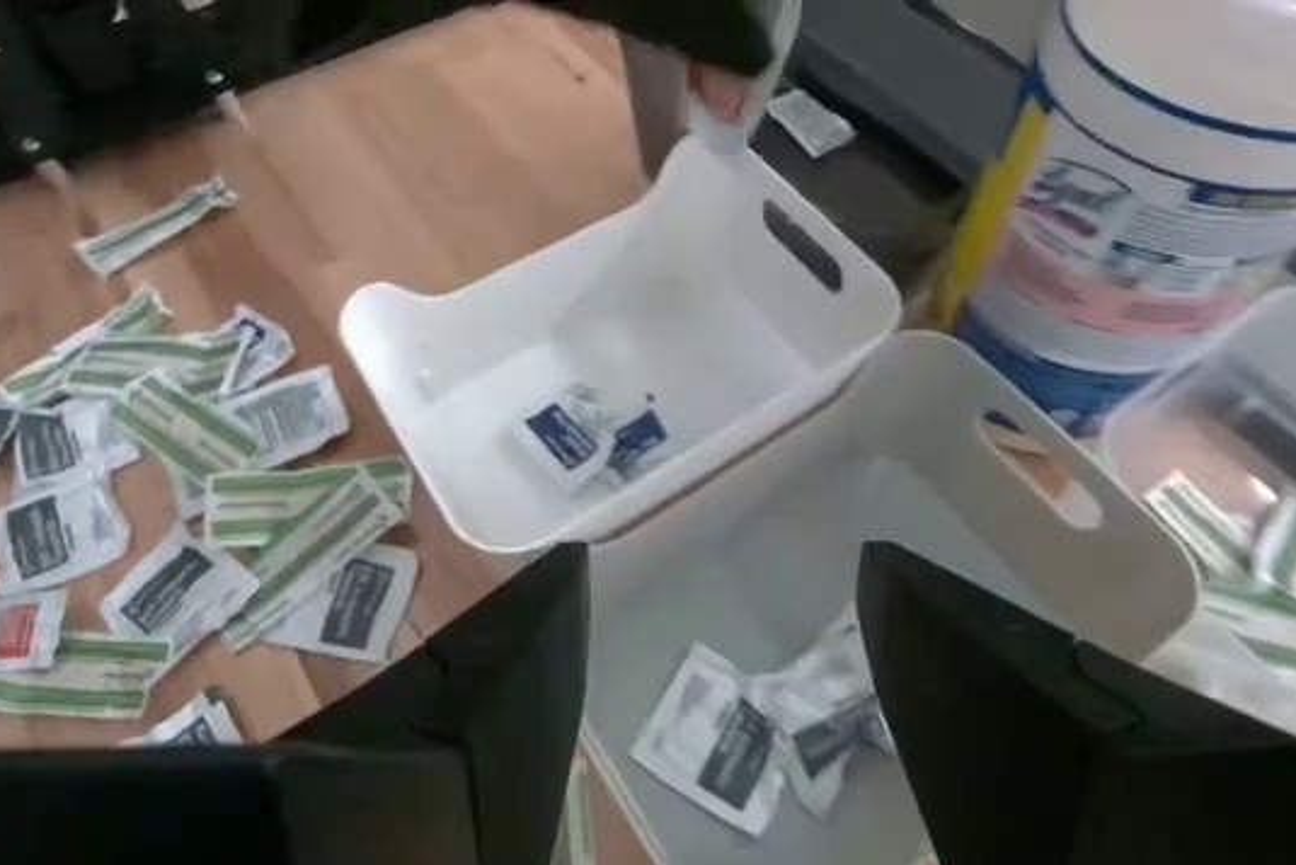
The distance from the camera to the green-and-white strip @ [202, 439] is 14 in.
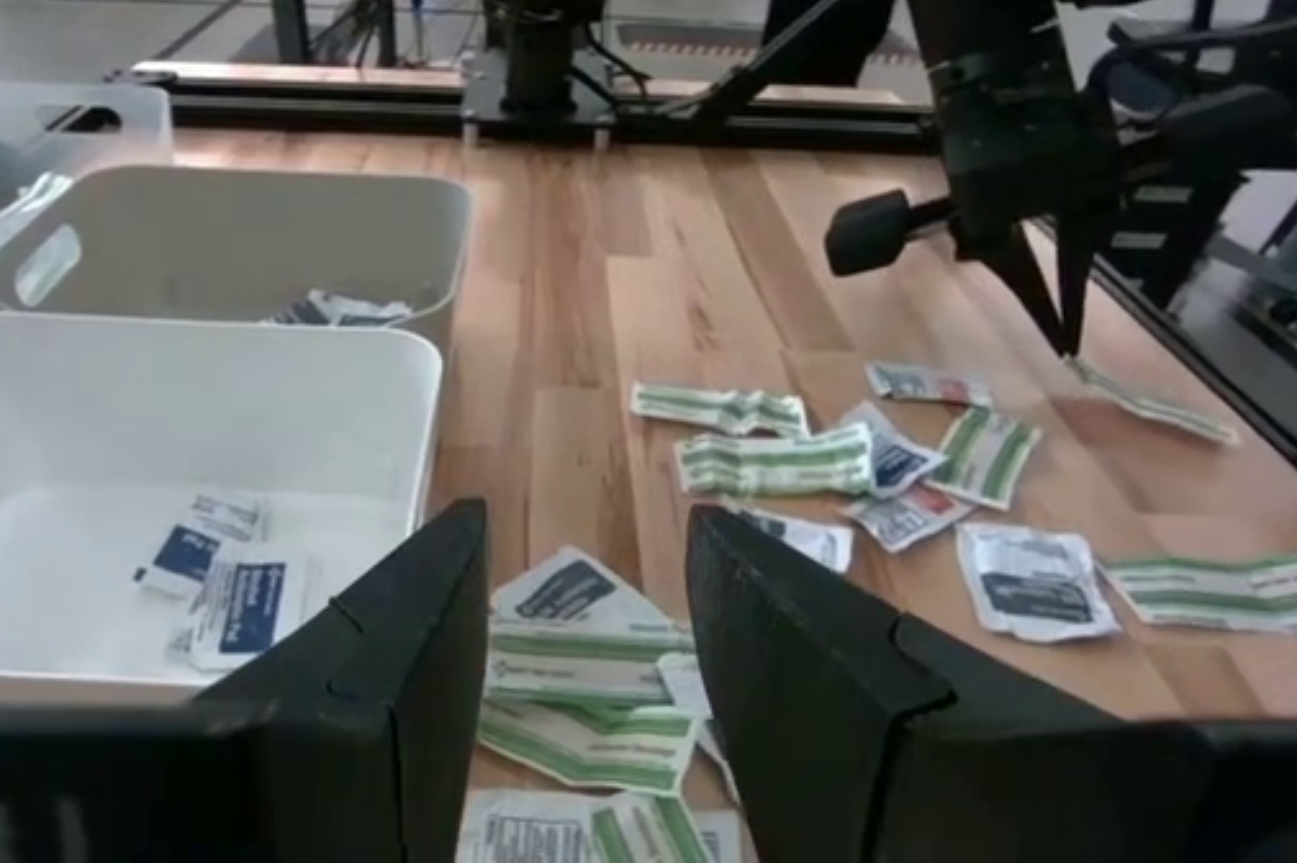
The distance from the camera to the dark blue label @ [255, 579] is 12 in.
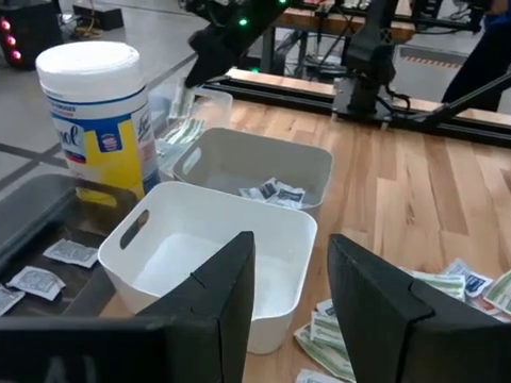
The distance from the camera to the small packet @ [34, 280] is 15 in.
